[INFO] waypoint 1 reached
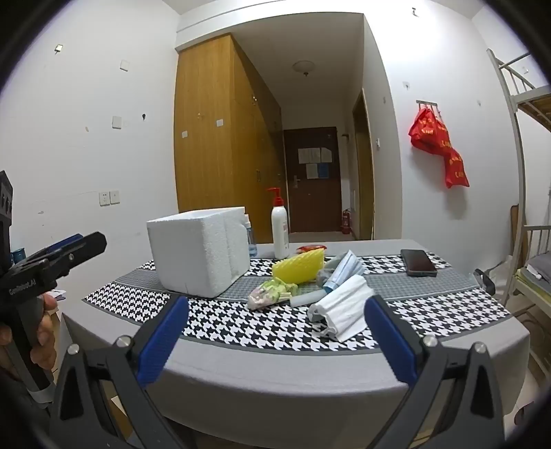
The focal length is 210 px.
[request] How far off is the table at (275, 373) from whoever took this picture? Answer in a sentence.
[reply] The depth is 0.2 m.
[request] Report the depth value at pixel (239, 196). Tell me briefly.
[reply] 1.8 m or so.
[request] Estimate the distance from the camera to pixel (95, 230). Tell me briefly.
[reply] Around 0.9 m.
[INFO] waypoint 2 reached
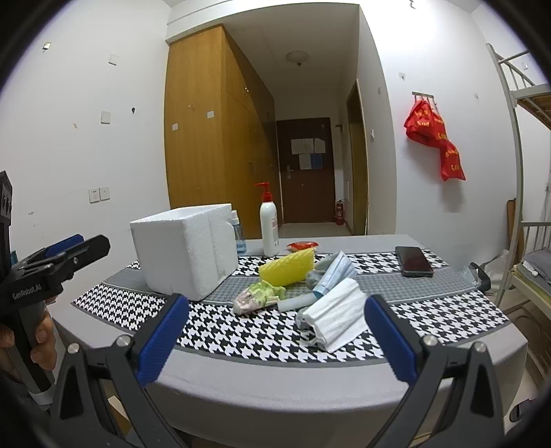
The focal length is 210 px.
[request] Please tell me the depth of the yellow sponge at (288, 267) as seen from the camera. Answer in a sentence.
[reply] I'd say 0.4 m.
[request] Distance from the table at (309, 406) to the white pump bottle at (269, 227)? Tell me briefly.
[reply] ~0.4 m
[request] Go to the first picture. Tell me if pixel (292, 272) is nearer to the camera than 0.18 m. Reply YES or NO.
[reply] NO.
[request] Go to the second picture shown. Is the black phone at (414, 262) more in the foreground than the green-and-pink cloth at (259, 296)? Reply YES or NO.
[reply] NO.
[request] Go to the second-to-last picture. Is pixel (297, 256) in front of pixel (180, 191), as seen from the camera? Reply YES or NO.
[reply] YES.
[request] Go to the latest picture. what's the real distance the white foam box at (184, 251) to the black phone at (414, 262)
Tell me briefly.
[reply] Around 0.5 m, point to point.
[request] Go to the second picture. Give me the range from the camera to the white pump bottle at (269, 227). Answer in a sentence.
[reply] It's about 0.6 m away.
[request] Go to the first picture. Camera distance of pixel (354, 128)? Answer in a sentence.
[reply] It's roughly 2.6 m from the lens.
